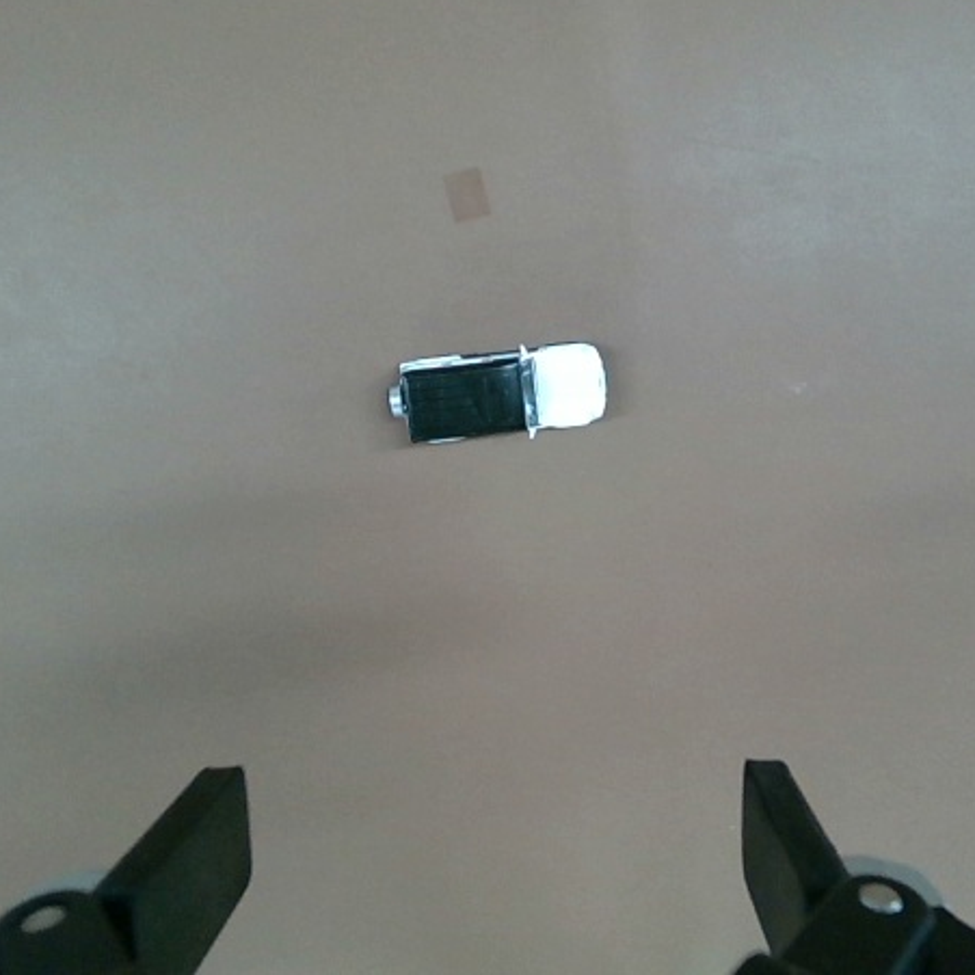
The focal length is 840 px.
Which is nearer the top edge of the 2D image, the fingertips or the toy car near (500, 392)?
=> The toy car near (500, 392) is closer to the top edge than the fingertips.
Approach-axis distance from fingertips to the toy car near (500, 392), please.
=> The toy car near (500, 392): 36.2 cm.
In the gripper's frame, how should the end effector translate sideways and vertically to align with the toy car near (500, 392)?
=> The alignment correction needed for the toy car near (500, 392) in the gripper's frame is 2.3 cm to the left and 7.6 cm up.
